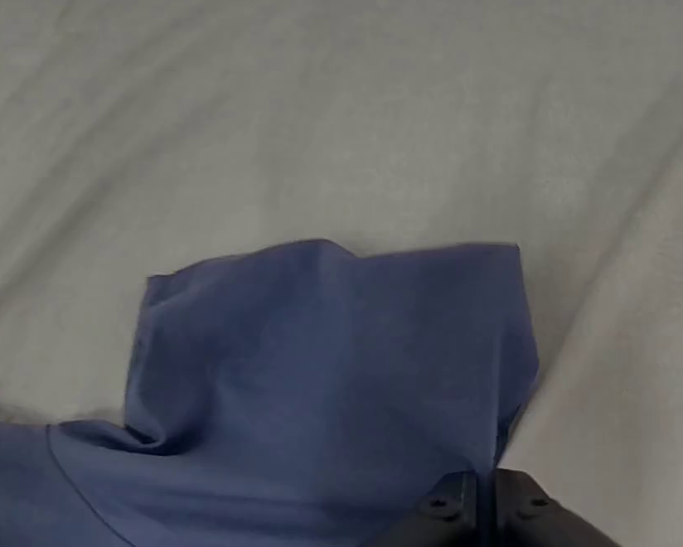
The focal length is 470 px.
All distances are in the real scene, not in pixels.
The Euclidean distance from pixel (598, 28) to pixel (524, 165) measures 193 mm.
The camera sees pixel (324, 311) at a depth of 193 mm.
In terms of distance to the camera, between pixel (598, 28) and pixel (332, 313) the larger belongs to pixel (598, 28).
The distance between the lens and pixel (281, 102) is 296 mm.
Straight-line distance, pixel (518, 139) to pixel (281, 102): 152 mm.
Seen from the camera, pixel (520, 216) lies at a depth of 219 mm.
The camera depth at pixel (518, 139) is 248 mm.
